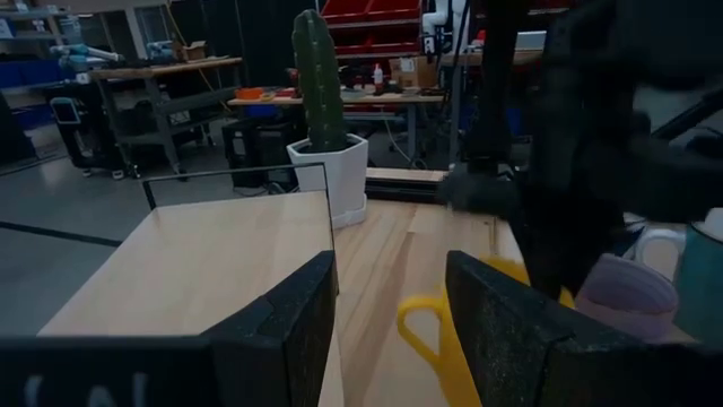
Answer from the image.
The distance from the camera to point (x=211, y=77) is 3.8 meters.
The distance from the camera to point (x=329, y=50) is 0.6 meters.
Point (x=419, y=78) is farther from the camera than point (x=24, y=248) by 0.6 meters.
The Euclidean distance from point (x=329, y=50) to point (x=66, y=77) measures 4.1 meters.
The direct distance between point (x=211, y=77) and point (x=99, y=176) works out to 1.4 meters.
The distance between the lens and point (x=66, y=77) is 3.4 meters.
